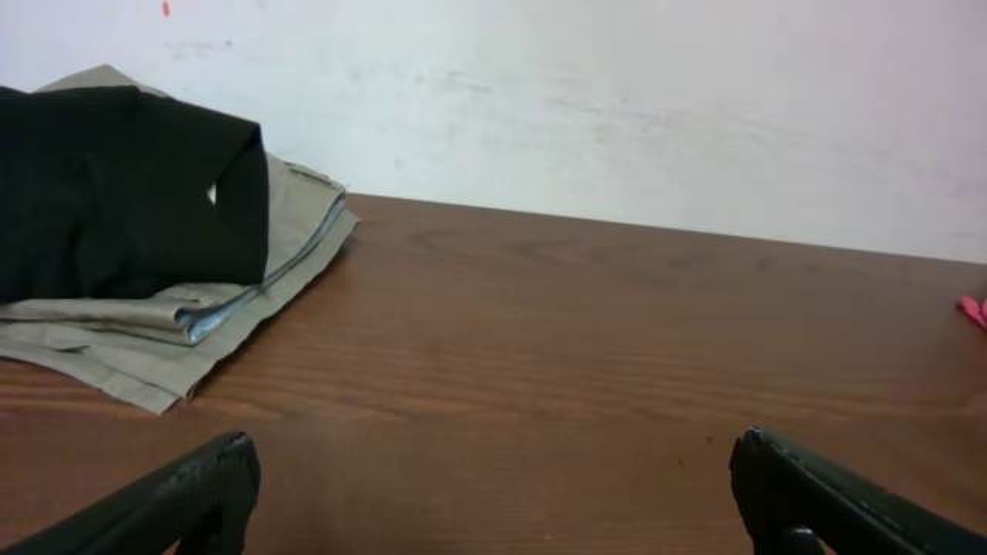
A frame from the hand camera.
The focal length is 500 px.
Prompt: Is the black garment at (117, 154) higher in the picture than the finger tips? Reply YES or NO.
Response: YES

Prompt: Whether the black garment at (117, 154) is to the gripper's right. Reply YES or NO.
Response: NO

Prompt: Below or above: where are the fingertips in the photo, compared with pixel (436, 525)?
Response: above

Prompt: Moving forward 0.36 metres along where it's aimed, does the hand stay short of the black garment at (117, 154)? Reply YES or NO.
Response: NO

